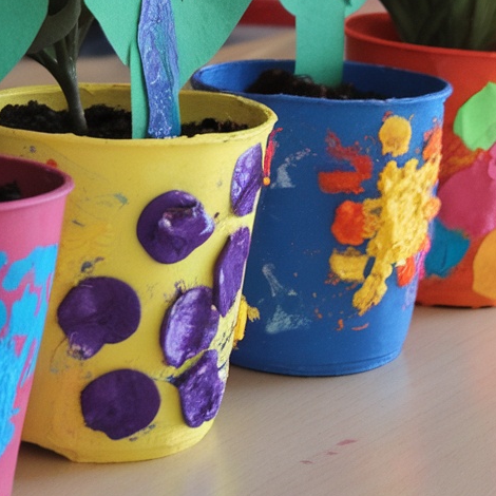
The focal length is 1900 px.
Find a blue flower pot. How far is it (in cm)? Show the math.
Location: (339, 218)
Edges: (315, 375), (363, 64)
Span in pixels = sqrt((363 - 315)**2 + (375 - 64)**2) = 315 px
Real span ~ 12.0 cm
Distance from the camera = focal length * real span / span in pixels = 1900 * 12.0 / 315 = 72.4 cm
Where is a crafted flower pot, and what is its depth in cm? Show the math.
Location: (139, 274)
Edges: (121, 459), (183, 94)
Span in pixels = sqrt((183 - 121)**2 + (459 - 94)**2) = 370 px
Real span ~ 12.5 cm
Distance from the camera = focal length * real span / span in pixels = 1900 * 12.5 / 370 = 64.2 cm
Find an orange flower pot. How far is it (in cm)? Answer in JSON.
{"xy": [487, 156], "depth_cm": 81.6}
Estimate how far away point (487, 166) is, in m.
0.816
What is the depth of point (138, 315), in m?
0.636
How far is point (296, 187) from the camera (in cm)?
72.2
